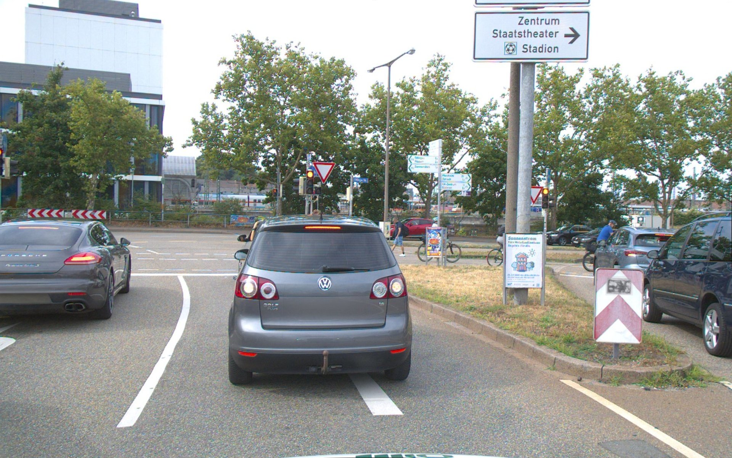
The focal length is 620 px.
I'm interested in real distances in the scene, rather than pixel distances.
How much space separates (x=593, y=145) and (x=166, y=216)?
1326 inches

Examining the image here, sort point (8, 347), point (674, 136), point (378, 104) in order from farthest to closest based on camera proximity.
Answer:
point (674, 136) → point (378, 104) → point (8, 347)

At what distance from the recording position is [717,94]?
57.1 metres

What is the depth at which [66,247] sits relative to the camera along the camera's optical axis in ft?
27.7

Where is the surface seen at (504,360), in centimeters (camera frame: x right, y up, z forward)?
(148, -143, 682)

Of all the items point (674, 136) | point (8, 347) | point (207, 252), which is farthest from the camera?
point (674, 136)

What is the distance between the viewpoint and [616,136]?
1921 inches

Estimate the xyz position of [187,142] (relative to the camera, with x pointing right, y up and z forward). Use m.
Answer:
(-12.78, 5.51, 42.73)

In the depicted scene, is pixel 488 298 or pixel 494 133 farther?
pixel 494 133

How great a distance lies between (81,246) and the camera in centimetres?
852

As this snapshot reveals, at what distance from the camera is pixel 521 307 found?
379 inches

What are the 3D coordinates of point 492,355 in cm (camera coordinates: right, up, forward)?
(138, -143, 707)

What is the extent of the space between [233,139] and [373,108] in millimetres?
10943

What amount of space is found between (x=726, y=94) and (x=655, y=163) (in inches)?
407

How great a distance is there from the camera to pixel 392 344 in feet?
18.1

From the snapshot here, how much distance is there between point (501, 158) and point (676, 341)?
43023 millimetres

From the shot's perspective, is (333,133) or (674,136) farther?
(674,136)

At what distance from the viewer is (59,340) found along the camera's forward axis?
7.72m

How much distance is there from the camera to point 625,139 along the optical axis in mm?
48188

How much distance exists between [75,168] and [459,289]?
115ft

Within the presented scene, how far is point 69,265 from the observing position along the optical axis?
8209 mm

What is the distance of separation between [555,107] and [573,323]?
46.2m

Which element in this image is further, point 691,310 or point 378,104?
point 378,104
